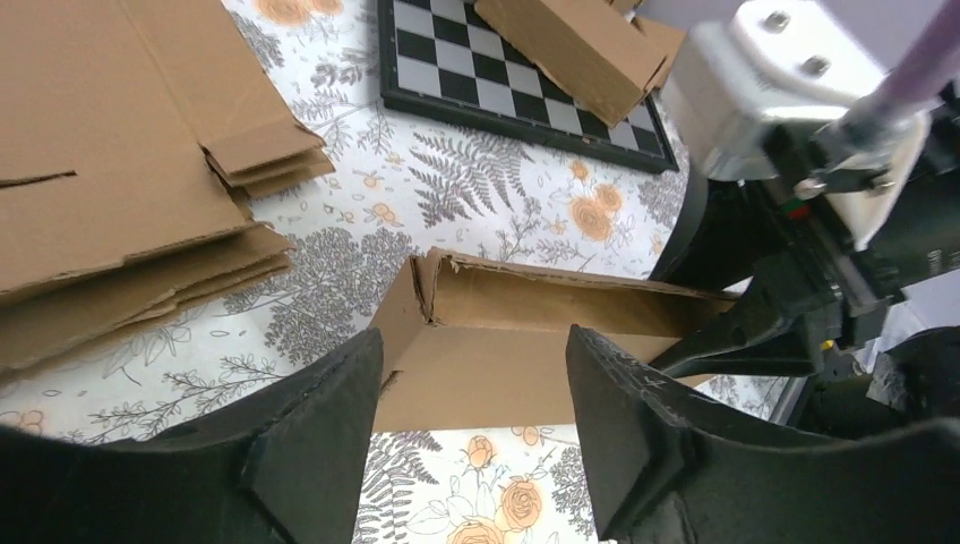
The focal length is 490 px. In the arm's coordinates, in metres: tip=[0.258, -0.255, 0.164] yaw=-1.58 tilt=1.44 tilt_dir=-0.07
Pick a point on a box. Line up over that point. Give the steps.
Box: pixel (474, 317)
Where the gripper would land: (361, 443)
Gap right in the image ≈ 0.009 m
Gap up in the image ≈ 0.019 m
Image right, in the arm's axes = (cos(yaw), sin(yaw)) = (cos(-1.58), sin(-1.58)) = (-0.009, -1.000)
Image up, in the arm's axes = (-sin(yaw), cos(yaw)) = (1.000, -0.009)
Move = gap right * image right + gap up * image up = 0.009 * (-0.009, -1.000) + 0.019 * (1.000, -0.009) = (0.019, -0.009) m
New position = tip + move = (0.258, -0.255) + (0.019, -0.009) = (0.277, -0.264) m
Length of the move = sqrt(0.019^2 + (-0.009)^2) = 0.021 m
Lined up already (within 0.02 m)? 0.021 >= 0.02, so no
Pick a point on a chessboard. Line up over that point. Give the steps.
Chessboard: pixel (461, 79)
Where the gripper would land: (361, 443)
Gap right in the image ≈ 0.040 m
Gap up in the image ≈ 0.300 m
Image right, in the arm's axes = (cos(yaw), sin(yaw)) = (cos(-1.58), sin(-1.58)) = (-0.009, -1.000)
Image up, in the arm's axes = (-sin(yaw), cos(yaw)) = (1.000, -0.009)
Move = gap right * image right + gap up * image up = 0.040 * (-0.009, -1.000) + 0.300 * (1.000, -0.009) = (0.300, -0.043) m
New position = tip + move = (0.258, -0.255) + (0.300, -0.043) = (0.558, -0.298) m
Length of the move = sqrt(0.300^2 + (-0.043)^2) = 0.303 m
Lined up already (within 0.02 m)? 0.303 >= 0.02, so no
